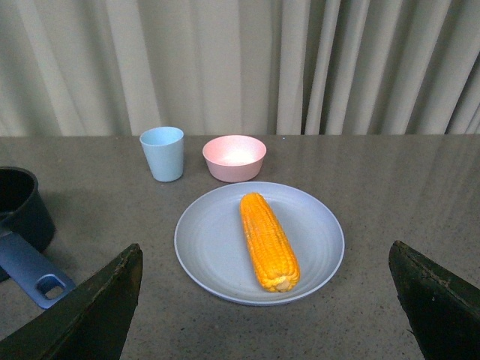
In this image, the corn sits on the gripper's right.
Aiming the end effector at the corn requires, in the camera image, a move down.
